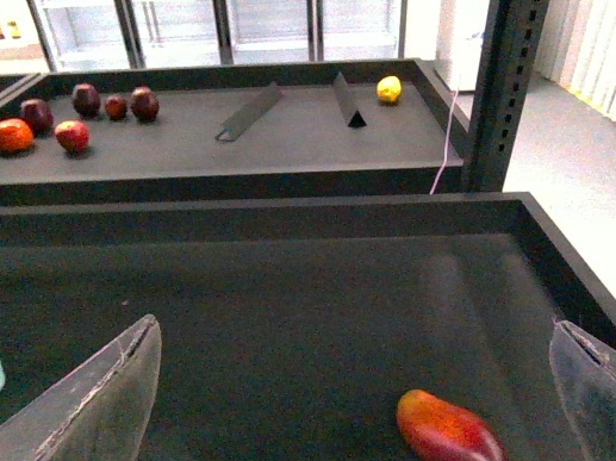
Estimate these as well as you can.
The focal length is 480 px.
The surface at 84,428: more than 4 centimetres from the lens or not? Yep
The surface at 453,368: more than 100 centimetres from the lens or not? Nope
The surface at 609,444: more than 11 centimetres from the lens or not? Nope
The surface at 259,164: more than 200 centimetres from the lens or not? Nope
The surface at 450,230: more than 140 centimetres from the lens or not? Nope
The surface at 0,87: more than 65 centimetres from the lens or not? Yep
